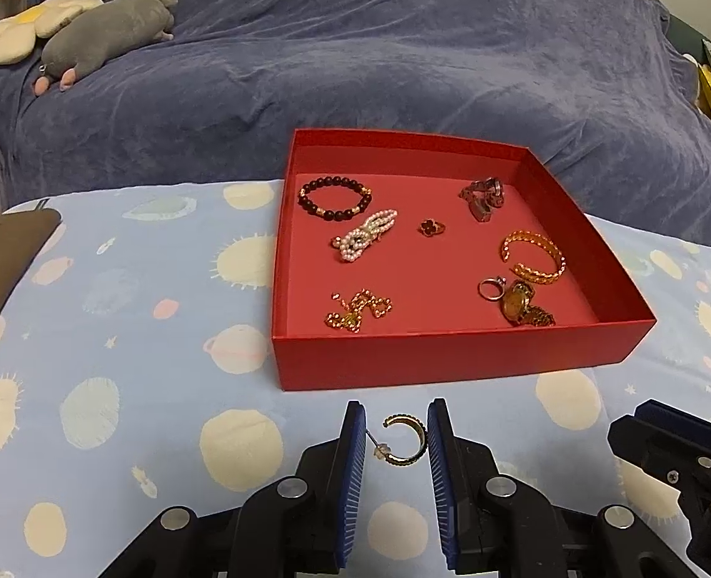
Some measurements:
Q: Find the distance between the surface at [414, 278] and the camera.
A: Approx. 28.2 centimetres
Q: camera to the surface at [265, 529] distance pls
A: Approx. 6.3 centimetres
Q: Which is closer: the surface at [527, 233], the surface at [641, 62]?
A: The surface at [527, 233]
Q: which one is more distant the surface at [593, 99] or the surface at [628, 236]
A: The surface at [593, 99]
